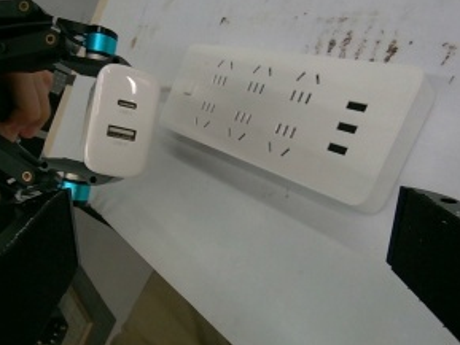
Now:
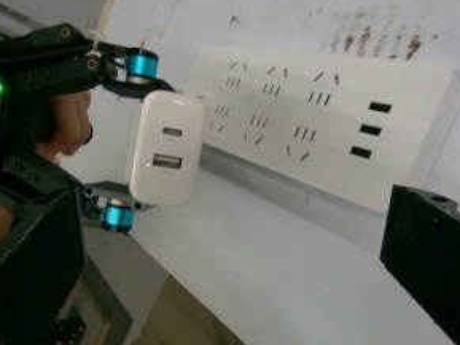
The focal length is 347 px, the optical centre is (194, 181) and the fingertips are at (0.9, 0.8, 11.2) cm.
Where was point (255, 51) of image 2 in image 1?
[242, 51]
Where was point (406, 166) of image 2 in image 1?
[379, 162]
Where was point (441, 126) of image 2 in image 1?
[413, 126]
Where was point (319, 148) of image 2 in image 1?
[298, 144]
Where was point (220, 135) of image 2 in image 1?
[205, 131]
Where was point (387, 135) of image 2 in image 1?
[362, 134]
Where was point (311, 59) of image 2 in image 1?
[294, 60]
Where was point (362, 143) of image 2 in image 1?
[339, 141]
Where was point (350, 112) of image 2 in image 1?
[329, 110]
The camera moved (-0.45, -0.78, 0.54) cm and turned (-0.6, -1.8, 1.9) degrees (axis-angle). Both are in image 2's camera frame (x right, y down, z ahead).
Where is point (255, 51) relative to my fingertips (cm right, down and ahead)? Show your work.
Same point in image 1: (242, 51)
Lens distortion: small
With the camera's turn undone = (242, 51) rotated by (0.6, 1.8, -1.9) degrees = (249, 45)
Disparity in x = 249 - 255 = -6 px, too small to triangulate
Depth: about 27.7 cm
Right of the camera = (x - centre x) * depth / focal length = (255 - 194) * 27.7 / 347 = 4.9 cm
Down from the camera = (y - centre y) * depth / focal length = (51 - 181) * 27.7 / 347 = -10.4 cm
Offset = (right, down, depth) - fingertips = (4.9, -10.4, 27.7) - (0.9, 0.8, 11.2) = (4.0, -11.2, 16.5) cm
Would the fingertips close on that exact spot? no
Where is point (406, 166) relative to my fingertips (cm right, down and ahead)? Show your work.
Same point in image 1: (379, 162)
Lens distortion: small
With the camera's turn undone = (379, 162) rotated by (0.6, 1.8, -1.9) degrees = (393, 152)
Disparity in y = 152 - 166 = -14 px
Pixels from centre = 152 - 181 = -29 px
Depth = (focal length * move down - pixels from centre * move ahead) / disparity = (347 * (-0.78) - (-29) * 0.54) / (-14) = (-270.66 - (-15.66)) / (-14) = -255 / (-14) = 18.2 cm
Right of the camera = (x - centre x) * depth / focal length = (406 - 194) * 18.2 / 347 = 11.1 cm
Down from the camera = (y - centre y) * depth / focal length = (166 - 181) * 18.2 / 347 = -0.8 cm
Offset = (right, down, depth) - fingertips = (11.1, -0.8, 18.2) - (0.9, 0.8, 11.2) = (10.2, -1.6, 7.0) cm
Would the fingertips close on that exact spot? no
